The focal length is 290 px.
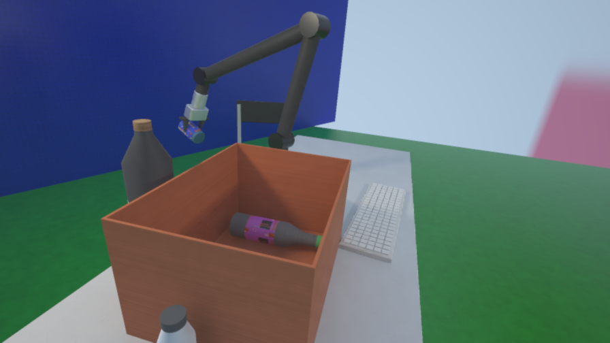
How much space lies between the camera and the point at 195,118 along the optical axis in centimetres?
119.4

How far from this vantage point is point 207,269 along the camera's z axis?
0.381m

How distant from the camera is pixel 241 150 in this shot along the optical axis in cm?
75.8

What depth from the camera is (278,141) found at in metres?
0.975

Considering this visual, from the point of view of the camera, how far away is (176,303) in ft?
1.379

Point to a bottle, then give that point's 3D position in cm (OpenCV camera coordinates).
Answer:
(270,231), at (-8.2, 14.3, 69.3)

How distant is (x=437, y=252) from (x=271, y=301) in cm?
196.9

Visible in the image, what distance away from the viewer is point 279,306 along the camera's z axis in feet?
1.219

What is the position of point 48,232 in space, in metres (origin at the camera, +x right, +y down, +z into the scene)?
(-1.703, 0.405, 1.940)

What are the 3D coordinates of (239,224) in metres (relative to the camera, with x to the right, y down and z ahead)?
(-0.160, 0.130, 0.710)

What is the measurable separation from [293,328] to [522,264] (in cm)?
222.8

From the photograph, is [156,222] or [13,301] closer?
[156,222]

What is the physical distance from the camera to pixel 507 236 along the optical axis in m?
2.294

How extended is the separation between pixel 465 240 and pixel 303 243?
196.5 cm

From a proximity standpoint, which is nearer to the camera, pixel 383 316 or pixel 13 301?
pixel 383 316

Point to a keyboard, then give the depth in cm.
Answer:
(375, 223), 82.4 cm

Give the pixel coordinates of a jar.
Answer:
(193, 132)

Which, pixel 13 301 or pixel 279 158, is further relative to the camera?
pixel 13 301

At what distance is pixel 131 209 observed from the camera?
44.3cm

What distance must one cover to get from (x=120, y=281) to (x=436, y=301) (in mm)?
1644
